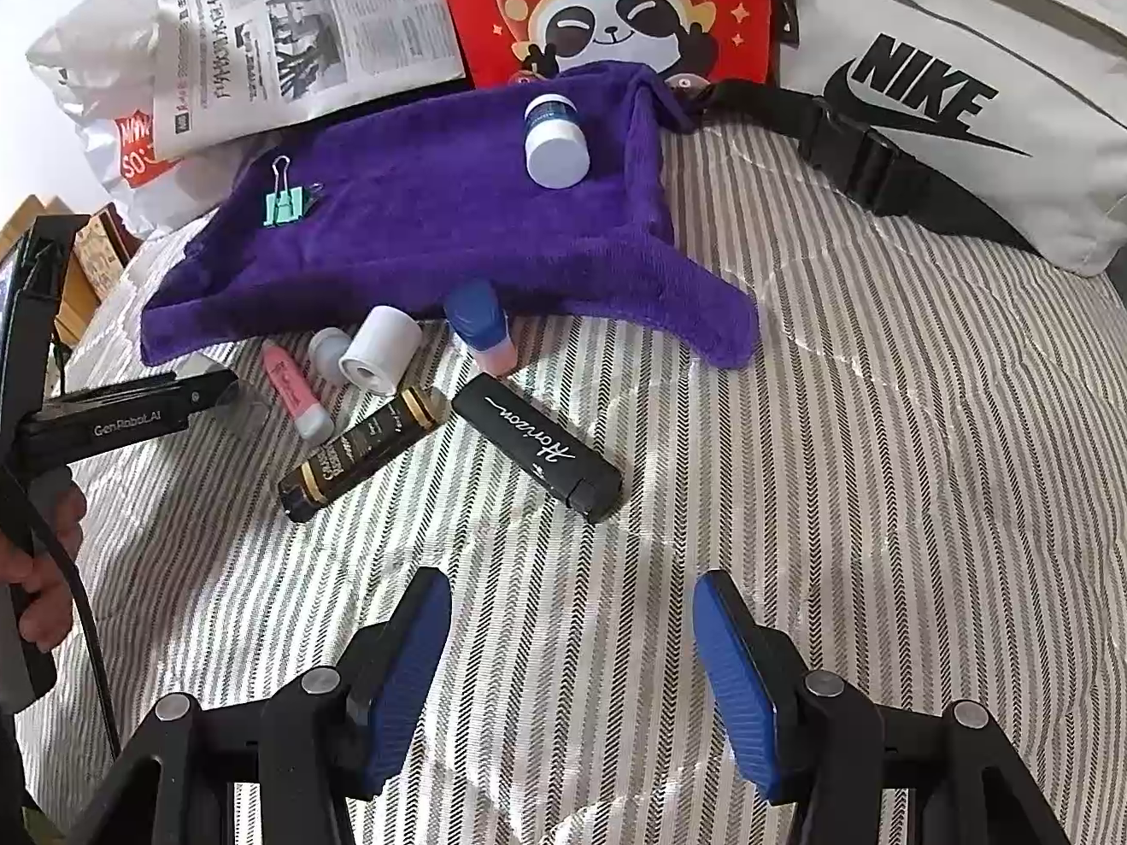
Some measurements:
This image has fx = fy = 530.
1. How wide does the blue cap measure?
about 0.8 in
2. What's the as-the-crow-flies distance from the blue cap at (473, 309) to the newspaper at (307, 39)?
about 13.3 in
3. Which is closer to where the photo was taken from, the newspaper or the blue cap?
the blue cap
